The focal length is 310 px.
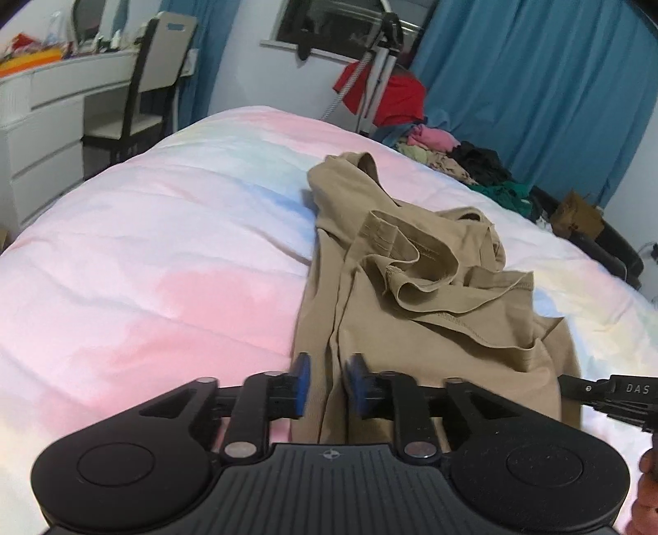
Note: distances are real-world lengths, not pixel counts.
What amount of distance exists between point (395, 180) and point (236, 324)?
1.297ft

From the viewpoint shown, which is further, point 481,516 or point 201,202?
point 201,202

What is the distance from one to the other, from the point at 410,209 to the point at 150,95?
1.766 meters

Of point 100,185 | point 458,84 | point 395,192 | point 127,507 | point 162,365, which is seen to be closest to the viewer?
point 127,507

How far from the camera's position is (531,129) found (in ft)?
4.275

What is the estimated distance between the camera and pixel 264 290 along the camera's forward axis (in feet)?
0.708

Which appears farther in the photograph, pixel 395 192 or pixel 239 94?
pixel 239 94

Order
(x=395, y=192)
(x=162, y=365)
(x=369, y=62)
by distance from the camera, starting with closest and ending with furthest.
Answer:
(x=162, y=365), (x=395, y=192), (x=369, y=62)

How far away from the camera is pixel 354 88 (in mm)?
1120

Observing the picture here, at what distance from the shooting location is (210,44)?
1219 millimetres

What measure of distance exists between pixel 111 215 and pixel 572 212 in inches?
76.87

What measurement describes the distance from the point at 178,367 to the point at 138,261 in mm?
92

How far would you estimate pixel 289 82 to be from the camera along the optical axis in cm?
141.9

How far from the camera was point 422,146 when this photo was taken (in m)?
1.271

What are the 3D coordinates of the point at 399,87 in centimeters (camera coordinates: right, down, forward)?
(28.6, -85.0, 108.1)

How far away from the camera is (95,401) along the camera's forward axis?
115 mm

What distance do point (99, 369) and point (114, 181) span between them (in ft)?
0.695

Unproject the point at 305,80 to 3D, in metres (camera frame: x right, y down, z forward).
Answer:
(-0.148, -1.137, 1.407)

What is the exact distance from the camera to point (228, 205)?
0.273 meters

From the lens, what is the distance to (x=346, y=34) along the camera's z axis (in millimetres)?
1281

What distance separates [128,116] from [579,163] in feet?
7.877

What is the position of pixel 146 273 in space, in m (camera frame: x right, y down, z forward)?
(-0.130, -0.009, 0.186)

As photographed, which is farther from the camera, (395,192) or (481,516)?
(395,192)
